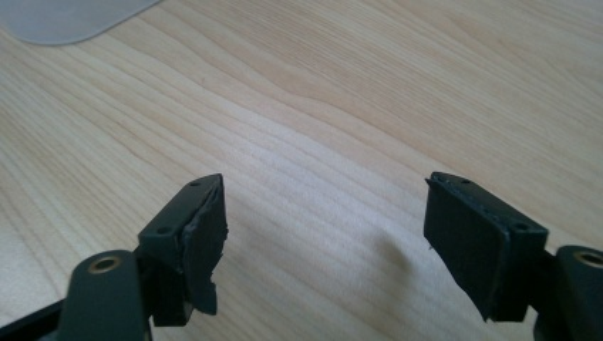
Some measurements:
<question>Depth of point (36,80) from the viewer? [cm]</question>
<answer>15.5 cm</answer>
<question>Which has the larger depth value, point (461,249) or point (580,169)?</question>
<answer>point (580,169)</answer>
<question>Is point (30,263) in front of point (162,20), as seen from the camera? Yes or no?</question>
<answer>yes</answer>
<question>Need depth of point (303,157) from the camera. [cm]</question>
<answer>14.9 cm</answer>
